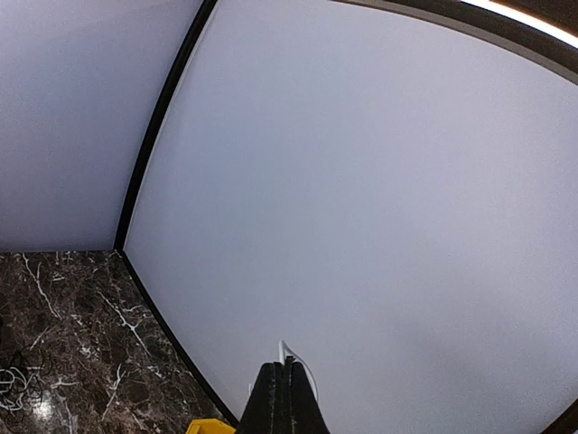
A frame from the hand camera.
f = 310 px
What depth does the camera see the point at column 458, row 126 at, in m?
0.401 metres

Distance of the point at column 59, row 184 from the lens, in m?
0.779 metres

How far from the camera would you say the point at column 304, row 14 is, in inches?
22.9 inches

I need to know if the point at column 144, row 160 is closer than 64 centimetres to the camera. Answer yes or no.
no

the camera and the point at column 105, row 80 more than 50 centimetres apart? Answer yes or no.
yes

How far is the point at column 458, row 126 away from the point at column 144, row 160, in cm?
89.8 centimetres

